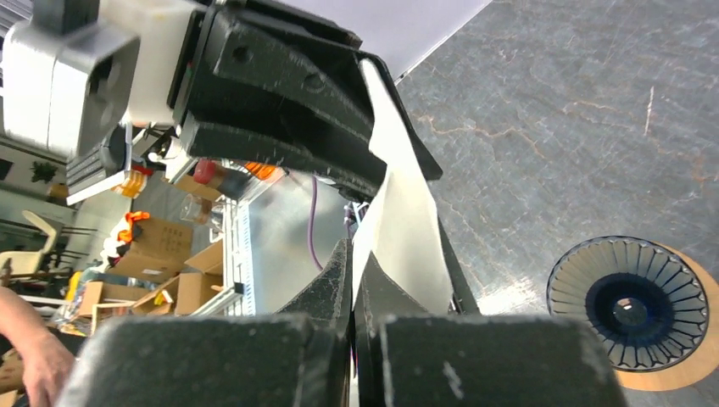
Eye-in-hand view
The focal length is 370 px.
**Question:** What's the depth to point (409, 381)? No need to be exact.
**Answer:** 3 centimeters.

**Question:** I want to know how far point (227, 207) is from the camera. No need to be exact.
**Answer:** 111 centimeters.

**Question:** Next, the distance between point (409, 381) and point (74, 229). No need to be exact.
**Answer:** 666 centimeters.

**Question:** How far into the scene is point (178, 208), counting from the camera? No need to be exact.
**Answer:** 347 centimeters.

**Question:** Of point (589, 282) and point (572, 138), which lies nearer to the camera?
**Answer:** Point (589, 282).

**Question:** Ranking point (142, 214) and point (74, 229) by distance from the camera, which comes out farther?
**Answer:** Point (74, 229).

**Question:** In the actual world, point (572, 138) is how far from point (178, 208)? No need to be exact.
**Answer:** 358 centimeters.

